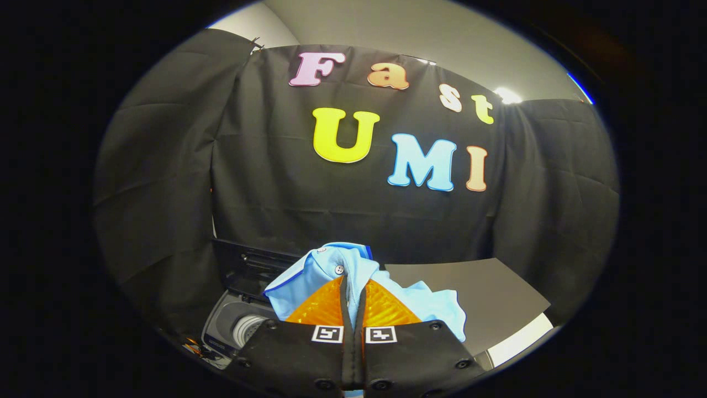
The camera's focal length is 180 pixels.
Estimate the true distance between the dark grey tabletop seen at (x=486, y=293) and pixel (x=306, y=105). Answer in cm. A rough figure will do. 106 cm
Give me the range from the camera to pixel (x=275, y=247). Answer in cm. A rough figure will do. 84 cm
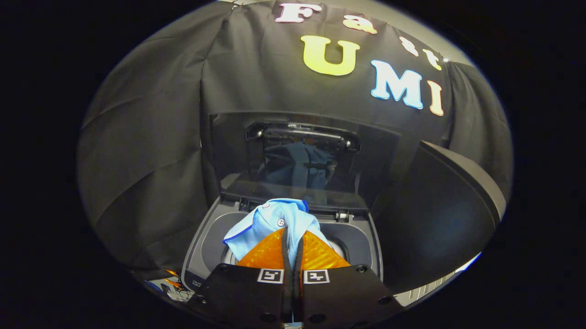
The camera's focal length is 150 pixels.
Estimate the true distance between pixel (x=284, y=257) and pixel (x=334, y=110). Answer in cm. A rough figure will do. 75 cm
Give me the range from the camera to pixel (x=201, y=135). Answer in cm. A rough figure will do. 60 cm
